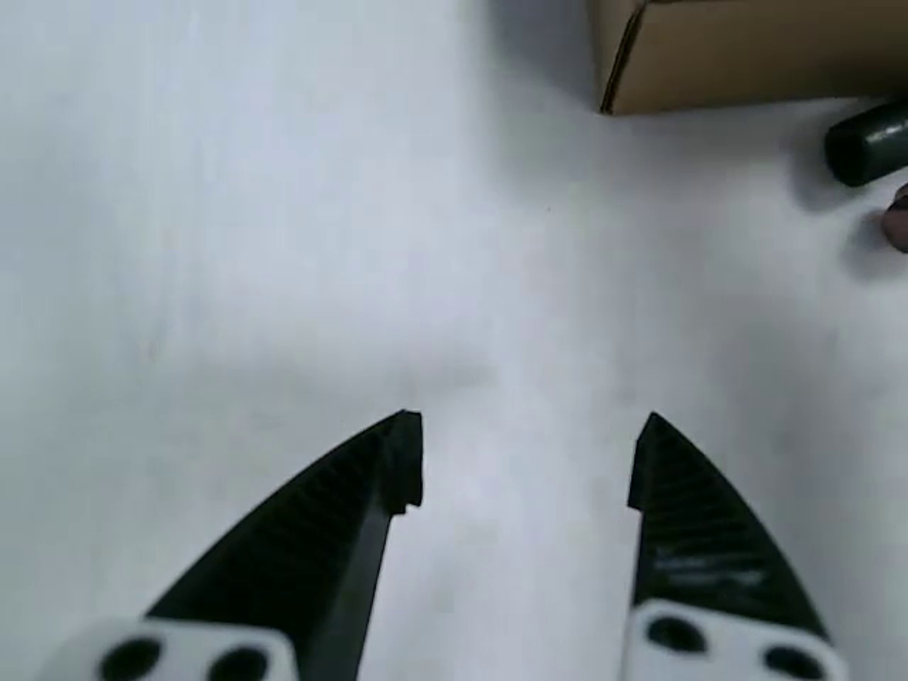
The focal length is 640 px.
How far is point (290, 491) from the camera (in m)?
0.107
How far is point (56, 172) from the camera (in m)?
0.199
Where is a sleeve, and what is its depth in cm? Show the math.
Position in the image: (868, 142)
Edges: (859, 114), (885, 174)
Apparent size = √((885 - 859)² + (174 - 114)²) = 65 px
True size ≈ 1.7 cm
Depth = focal length · true size / apparent size = 640 · 1.7 / 65 = 16.7 cm
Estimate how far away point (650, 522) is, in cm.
9.6
